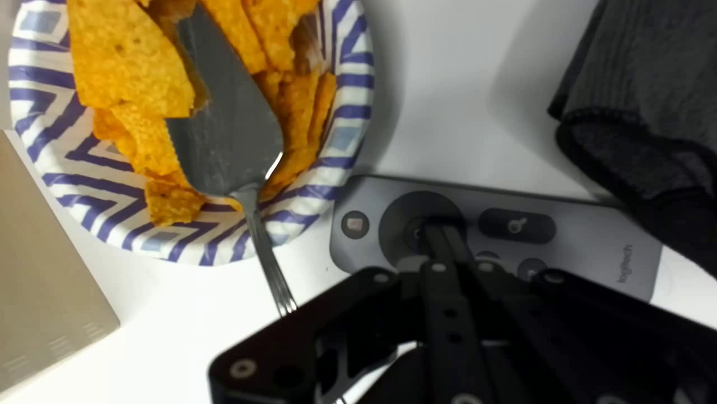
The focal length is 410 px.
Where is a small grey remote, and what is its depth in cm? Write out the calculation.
Pixel: (587, 241)
Edge pixels: (332, 221), (661, 252)
Size in pixels = sqrt((661 - 332)**2 + (252 - 221)**2) = 330 px
Actual size ~ 14.1 cm
Distance = focal length * actual size / size in pixels = 410 * 14.1 / 330 = 17.5 cm
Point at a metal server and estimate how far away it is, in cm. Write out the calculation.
Pixel: (229, 128)
Edge pixels: (195, 189), (282, 136)
Size in pixels = sqrt((282 - 195)**2 + (189 - 136)**2) = 102 px
Actual size ~ 4.4 cm
Distance = focal length * actual size / size in pixels = 410 * 4.4 / 102 = 17.7 cm
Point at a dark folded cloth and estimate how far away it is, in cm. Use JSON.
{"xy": [644, 73], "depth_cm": 12.8}
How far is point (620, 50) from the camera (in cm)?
12.5
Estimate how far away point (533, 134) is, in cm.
17.9
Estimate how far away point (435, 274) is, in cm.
12.3
